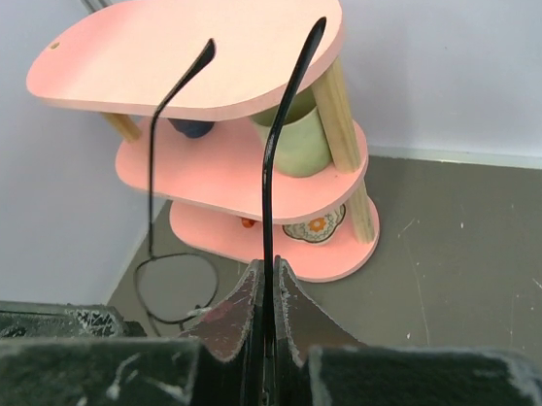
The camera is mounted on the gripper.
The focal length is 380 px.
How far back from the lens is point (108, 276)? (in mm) 749 mm from the camera.
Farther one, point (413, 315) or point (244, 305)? point (413, 315)
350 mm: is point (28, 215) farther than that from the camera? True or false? True.
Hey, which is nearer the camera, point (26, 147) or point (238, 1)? Point (238, 1) is closer to the camera.
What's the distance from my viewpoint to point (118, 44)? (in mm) Roughly 437 mm.
